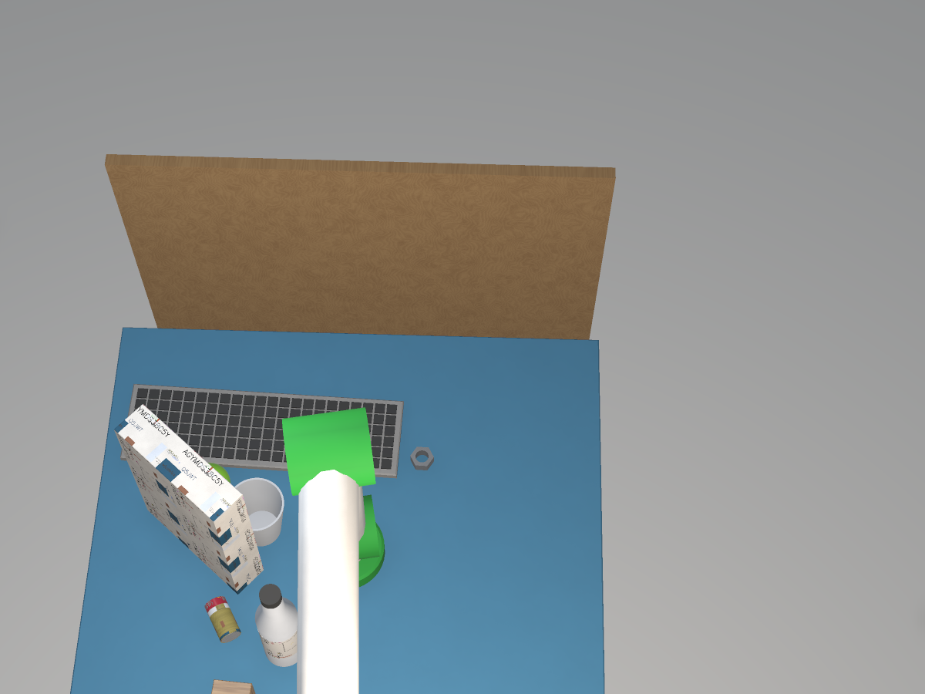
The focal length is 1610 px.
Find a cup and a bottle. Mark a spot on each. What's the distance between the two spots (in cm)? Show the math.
Cup: at (263, 508), depth ≈ 248.6 cm
Bottle: at (277, 626), depth ≈ 224.2 cm
Difference in the image plane ≈ 14.8 cm
Depth difference = 248.6 - 224.2 = 24.4 cm
Total distance = sqrt(difference in the image plane^2 + depth difference^2) = sqrt(14.8^2 + 24.4^2) = 28.5 cm
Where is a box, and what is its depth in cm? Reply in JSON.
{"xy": [190, 498], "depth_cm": 218.9}
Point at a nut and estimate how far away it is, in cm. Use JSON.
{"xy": [422, 452], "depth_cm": 253.4}
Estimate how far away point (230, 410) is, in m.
2.558
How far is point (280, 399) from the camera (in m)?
2.569
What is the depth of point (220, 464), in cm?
252.1
